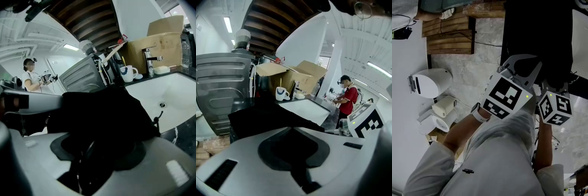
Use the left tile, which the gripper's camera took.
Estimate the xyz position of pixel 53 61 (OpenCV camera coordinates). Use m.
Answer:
(-1.826, -1.474, 1.760)

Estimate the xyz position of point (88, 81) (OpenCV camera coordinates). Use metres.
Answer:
(-0.106, -0.181, 0.610)

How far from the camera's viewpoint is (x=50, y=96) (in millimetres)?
76

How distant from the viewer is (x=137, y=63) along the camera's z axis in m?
0.333

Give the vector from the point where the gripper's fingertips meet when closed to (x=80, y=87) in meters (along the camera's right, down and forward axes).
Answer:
(-0.200, -0.174, 0.564)

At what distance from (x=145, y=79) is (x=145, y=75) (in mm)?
60

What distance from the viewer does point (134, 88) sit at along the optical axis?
0.270 m

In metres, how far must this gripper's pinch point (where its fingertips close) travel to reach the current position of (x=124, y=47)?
0.566

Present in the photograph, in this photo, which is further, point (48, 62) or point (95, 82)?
point (48, 62)

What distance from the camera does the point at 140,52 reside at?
10.62 inches

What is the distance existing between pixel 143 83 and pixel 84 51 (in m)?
1.701

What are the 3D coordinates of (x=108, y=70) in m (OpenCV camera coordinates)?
(0.265, -0.661, 1.309)

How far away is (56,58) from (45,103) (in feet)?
10.159

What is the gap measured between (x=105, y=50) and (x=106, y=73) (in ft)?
6.570

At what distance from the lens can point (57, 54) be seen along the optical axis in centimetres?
194.7

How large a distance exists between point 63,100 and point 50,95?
0.024m

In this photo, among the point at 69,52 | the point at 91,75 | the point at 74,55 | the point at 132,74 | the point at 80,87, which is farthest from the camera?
the point at 74,55

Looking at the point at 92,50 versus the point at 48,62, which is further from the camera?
the point at 48,62

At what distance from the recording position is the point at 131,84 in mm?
318

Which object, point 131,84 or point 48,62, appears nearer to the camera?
point 131,84

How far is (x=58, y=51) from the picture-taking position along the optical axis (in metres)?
2.005

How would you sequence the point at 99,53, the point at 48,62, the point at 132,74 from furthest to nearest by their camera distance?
the point at 48,62 > the point at 99,53 > the point at 132,74

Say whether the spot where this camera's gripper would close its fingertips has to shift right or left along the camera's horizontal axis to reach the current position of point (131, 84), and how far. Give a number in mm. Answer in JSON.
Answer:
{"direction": "right", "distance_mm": 212}

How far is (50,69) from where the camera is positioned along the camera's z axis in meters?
1.661

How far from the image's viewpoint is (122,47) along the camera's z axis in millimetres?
374

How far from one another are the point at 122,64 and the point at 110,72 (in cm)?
35.2
